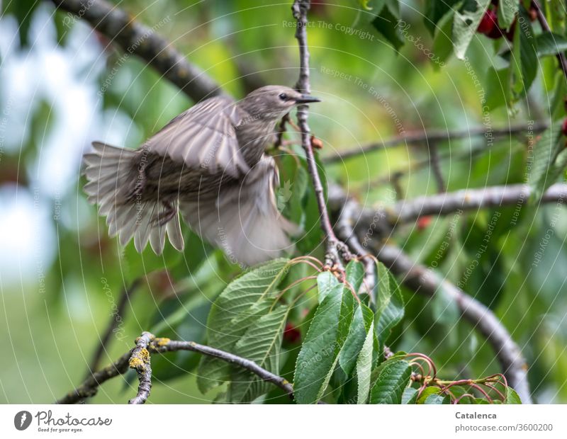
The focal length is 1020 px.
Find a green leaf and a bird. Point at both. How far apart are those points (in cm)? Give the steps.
Green leaf: pixel (238, 316), depth ≈ 77.9 cm
Bird: pixel (200, 178), depth ≈ 78.9 cm
Difference across the image ≈ 10.9 cm
Depth difference = 78.9 − 77.9 = 1.0 cm
Straight-line distance = √(difference across the image² + depth difference²) = √(10.9² + 1.0²) = 10.9 cm
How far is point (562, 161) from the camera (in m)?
0.84
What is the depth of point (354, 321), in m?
0.72
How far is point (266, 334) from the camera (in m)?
0.77
